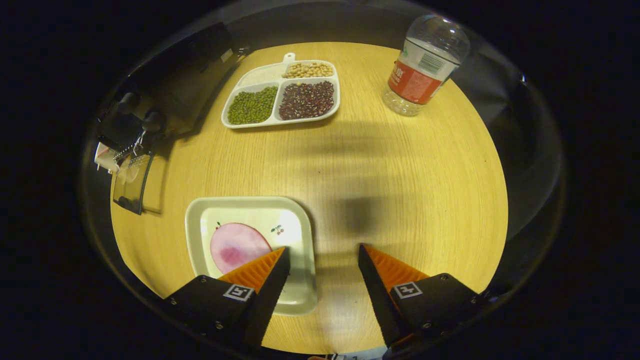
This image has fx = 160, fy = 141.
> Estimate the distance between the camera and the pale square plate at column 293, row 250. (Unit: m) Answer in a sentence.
The camera sees the pale square plate at column 293, row 250 at a depth of 0.142 m.
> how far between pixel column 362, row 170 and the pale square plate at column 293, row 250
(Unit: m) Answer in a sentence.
The segment joining pixel column 362, row 170 and the pale square plate at column 293, row 250 has a length of 0.115 m.
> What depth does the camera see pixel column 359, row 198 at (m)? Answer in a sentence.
The range from the camera to pixel column 359, row 198 is 0.156 m.
